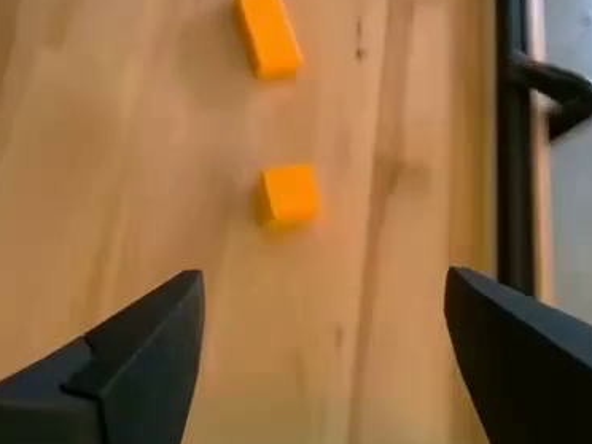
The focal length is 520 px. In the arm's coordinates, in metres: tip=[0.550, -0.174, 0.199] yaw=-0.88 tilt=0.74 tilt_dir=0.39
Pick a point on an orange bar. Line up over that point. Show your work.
Orange bar: at (268, 29)
Spot straight below the gripper: (205, 347)
Offset right in the picture ~ 0.026 m
Offset up in the picture ~ 0.200 m
Picture right, in the arm's axes = (cos(yaw), sin(yaw)) = (cos(-0.88), sin(-0.88)) = (0.637, -0.771)
Picture up, in the arm's axes = (-sin(yaw), cos(yaw)) = (0.771, 0.637)
Move = offset right * picture right + offset up * picture up = 0.026 * (0.637, -0.771) + 0.200 * (0.771, 0.637) = (0.171, 0.107) m
Target = tip + move = (0.550, -0.174) + (0.171, 0.107) = (0.721, -0.067) m
Distance to move = sqrt(0.171**2 + 0.107**2) = 0.202 m
Lined up before the move (within 0.02 m)? 0.202 >= 0.02, so no
